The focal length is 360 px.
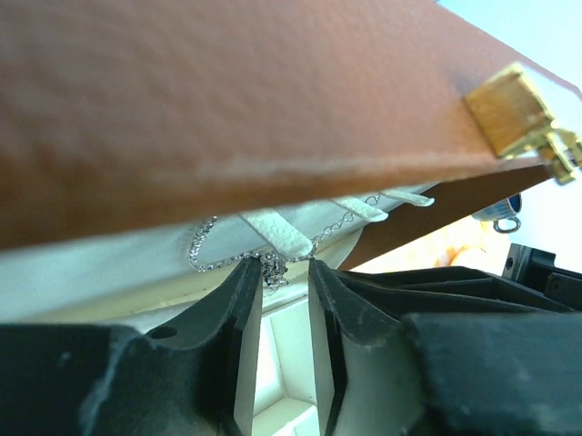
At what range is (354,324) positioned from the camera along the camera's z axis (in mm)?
77

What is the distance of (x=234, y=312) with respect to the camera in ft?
0.286

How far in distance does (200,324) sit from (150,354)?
39 mm

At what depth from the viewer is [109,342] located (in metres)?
0.033

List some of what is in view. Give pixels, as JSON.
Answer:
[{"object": "thin silver chain necklace", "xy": [274, 270]}]

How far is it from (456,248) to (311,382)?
1.153 ft

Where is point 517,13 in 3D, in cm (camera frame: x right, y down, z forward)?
(36.9, -33.8, 57.7)

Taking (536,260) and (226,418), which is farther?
(536,260)

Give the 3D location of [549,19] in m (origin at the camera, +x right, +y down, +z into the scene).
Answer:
(0.404, -0.315, 0.555)

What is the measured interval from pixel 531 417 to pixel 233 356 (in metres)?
0.057

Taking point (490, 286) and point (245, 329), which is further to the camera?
point (490, 286)

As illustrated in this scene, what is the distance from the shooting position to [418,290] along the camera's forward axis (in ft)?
0.514

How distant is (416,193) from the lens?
6.72 inches

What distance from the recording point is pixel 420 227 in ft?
0.587

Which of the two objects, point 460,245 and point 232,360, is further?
point 460,245

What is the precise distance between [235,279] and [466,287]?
0.341 ft

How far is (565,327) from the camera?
3.4 cm

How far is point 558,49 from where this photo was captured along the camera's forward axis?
0.559m
